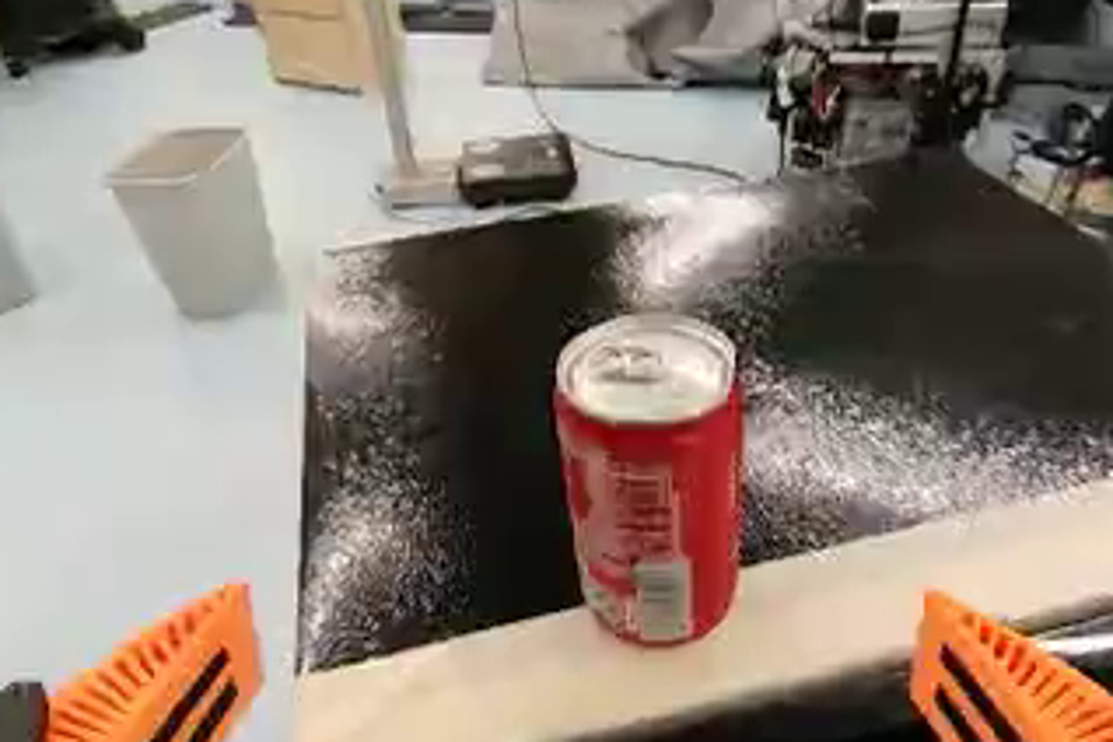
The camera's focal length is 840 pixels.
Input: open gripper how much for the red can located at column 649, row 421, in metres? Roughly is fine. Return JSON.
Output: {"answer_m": 0.05}
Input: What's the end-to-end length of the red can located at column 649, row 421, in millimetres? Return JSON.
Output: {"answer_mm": 111}
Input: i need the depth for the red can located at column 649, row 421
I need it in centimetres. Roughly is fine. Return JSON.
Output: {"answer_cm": 23}
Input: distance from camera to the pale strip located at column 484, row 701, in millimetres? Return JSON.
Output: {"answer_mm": 286}
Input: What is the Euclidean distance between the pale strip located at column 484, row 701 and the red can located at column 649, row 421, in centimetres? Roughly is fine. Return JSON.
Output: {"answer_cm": 12}
